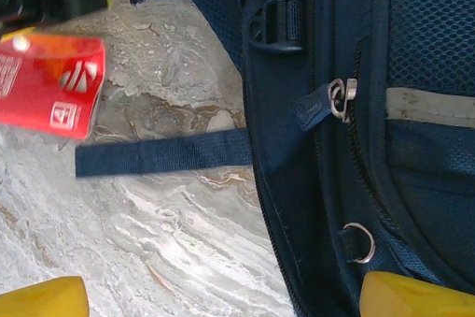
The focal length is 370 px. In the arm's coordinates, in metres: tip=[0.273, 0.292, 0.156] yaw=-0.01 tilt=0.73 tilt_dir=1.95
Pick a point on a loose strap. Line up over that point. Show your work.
Loose strap: at (163, 154)
Spot straight below the gripper: (297, 257)
Error right in the picture ≈ -0.090 m
Error up in the picture ≈ 0.068 m
Picture right, in the arm's axes = (cos(yaw), sin(yaw)) = (cos(-0.01), sin(-0.01)) = (1.000, -0.010)
Picture up, in the arm's axes = (-sin(yaw), cos(yaw)) = (0.010, 1.000)
Move = error right × picture right + error up × picture up = -0.090 × (1.000, -0.010) + 0.068 × (0.010, 1.000) = (-0.089, 0.069) m
Goal = tip + move = (0.273, 0.292) + (-0.089, 0.069) = (0.184, 0.361) m
Length of the move = √((-0.089)² + 0.069²) = 0.113 m
Lined up already (within 0.02 m)? 0.113 ≥ 0.02, so no
